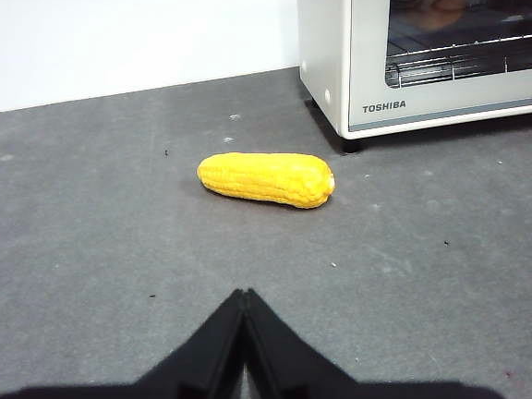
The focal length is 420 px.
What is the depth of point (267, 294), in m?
0.285
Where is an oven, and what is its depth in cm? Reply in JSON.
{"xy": [421, 61], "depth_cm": 37.4}
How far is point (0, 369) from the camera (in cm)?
25.9
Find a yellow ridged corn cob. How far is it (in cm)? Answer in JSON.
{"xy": [266, 177], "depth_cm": 35.6}
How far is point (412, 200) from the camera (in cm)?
35.4
